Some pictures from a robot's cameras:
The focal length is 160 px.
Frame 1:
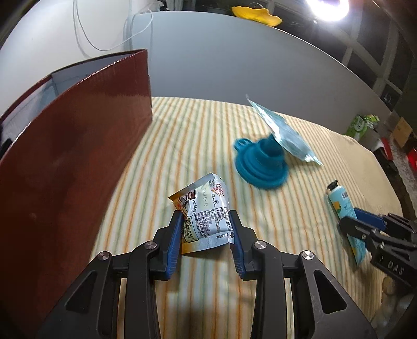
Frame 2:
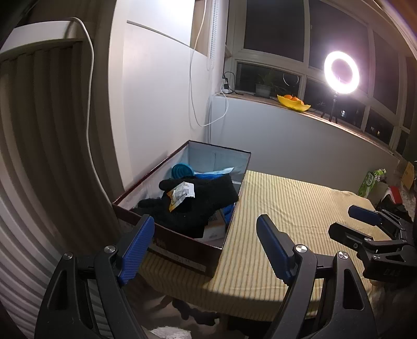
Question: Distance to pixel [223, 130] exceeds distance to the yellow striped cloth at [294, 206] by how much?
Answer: 17.7 inches

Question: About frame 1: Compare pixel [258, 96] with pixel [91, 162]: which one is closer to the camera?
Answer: pixel [91, 162]

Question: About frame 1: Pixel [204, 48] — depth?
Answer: 17.1 inches

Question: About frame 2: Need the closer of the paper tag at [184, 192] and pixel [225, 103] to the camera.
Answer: the paper tag at [184, 192]

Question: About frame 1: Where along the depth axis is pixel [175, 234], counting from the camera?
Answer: 3.4 inches

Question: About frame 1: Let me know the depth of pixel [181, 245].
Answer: 4.2 inches

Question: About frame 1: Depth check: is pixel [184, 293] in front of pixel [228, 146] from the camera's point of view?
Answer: yep

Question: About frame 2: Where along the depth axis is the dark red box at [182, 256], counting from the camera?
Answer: 8.7 inches

